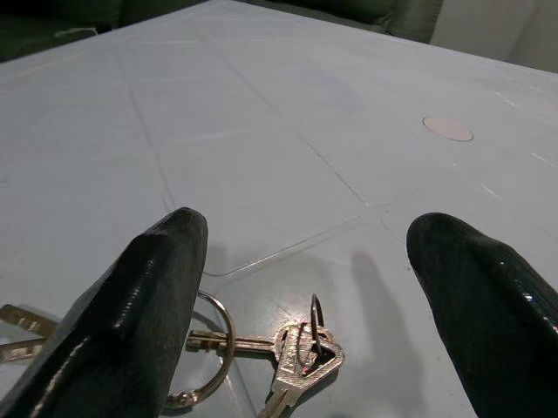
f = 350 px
Can you tell how far the point at (237, 195) is from the camera, in millimeters? Just the number.
195
Please report the distance between the lens and the point at (313, 114). I need it in millimeters. Just the number.
295
depth from camera for the point at (300, 318)
I need it in millimeters. Just the number.
141
Checking: how far is the point at (492, 213) from my camera right now, in millimeters? Just the number.
223
